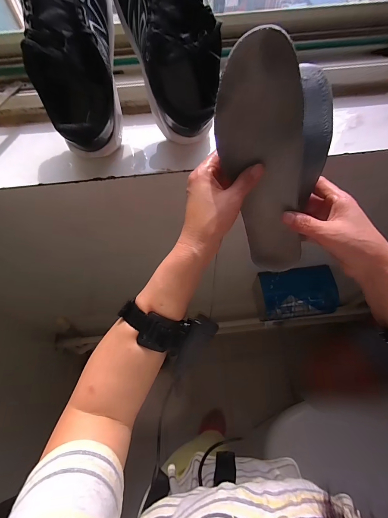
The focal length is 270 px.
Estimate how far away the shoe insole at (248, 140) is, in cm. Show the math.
Edge pixels: (259, 26), (258, 266)
True size ≈ 27.0 cm
Size in pixels = √((259 - 258)² + (266 - 26)²) = 240 px
Distance from the camera = focal length · true size / size in pixels = 270 · 27.0 / 240 = 30.4 cm
